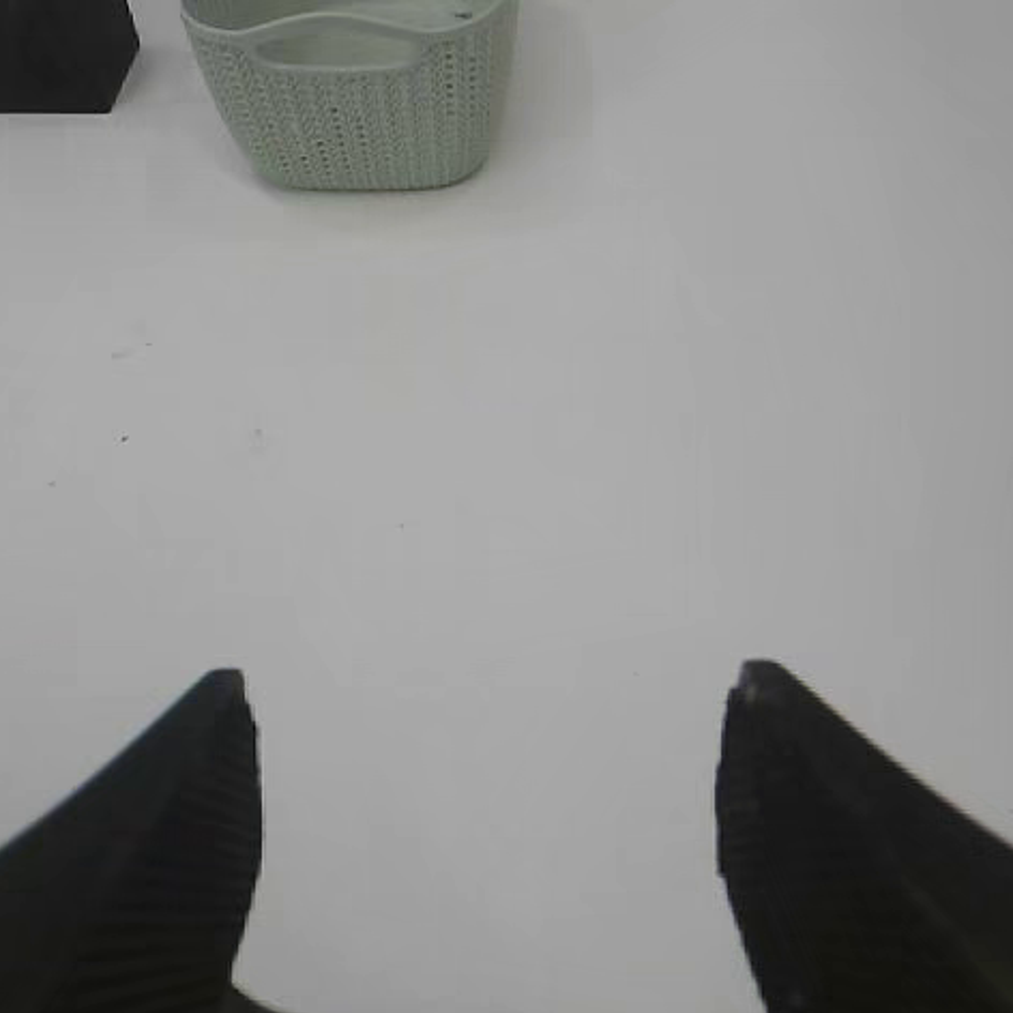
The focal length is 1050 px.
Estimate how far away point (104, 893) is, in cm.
7.5
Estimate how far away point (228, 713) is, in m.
0.104
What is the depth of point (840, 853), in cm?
8.5
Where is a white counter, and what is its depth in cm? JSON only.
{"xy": [662, 428], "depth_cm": 43.0}
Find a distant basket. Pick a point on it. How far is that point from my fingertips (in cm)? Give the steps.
Where the fingertips would meet: pixel (483, 695), depth ≈ 12.1 cm
Distant basket: pixel (353, 89), depth ≈ 47.2 cm
Ahead = object depth − fingertip depth = 47.2 − 12.1 = 35.1 cm
Right of the fingertips ≈ -6.2 cm
Down from the fingertips ≈ -19.8 cm
Distance = √(ahead² + right² + down²) = √(35.1² + (-6.2)² + (-19.8)²) = 40.8 cm
